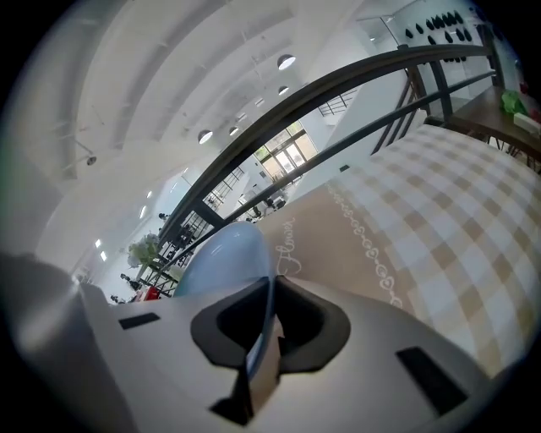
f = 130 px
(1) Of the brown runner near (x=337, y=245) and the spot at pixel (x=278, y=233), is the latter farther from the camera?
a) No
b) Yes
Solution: b
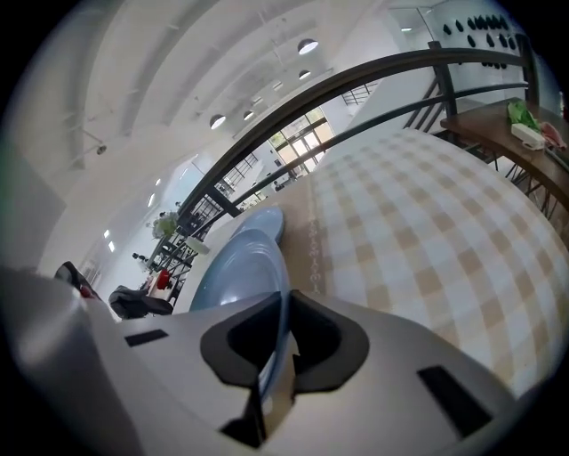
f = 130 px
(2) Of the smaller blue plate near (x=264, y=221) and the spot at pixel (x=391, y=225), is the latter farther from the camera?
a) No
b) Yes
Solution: a
